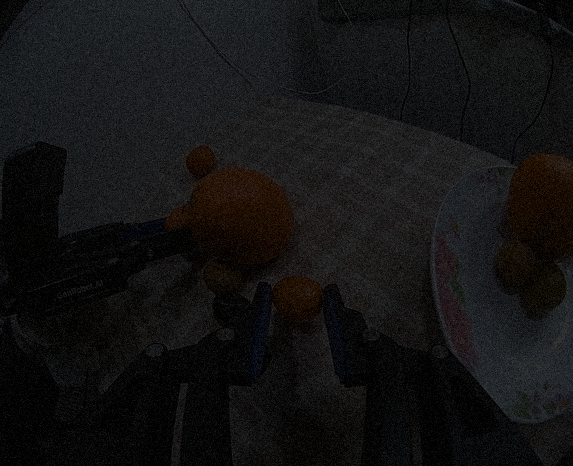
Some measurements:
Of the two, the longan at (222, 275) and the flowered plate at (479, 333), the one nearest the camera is the flowered plate.
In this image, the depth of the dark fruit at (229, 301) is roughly 13.8 centimeters.
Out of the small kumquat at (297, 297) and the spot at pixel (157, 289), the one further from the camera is the spot at pixel (157, 289).
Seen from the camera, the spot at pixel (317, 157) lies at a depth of 22.9 centimeters.
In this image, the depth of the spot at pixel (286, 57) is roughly 37.5 centimeters.
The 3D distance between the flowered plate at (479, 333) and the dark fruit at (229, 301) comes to 14.9 centimeters.
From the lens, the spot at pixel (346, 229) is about 17.0 centimeters away.
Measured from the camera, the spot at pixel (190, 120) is 32.4 centimeters away.
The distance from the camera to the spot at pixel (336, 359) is 7.7 centimeters.
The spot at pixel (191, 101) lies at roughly 31.0 centimeters from the camera.
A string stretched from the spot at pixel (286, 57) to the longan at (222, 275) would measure 44.4 centimeters.
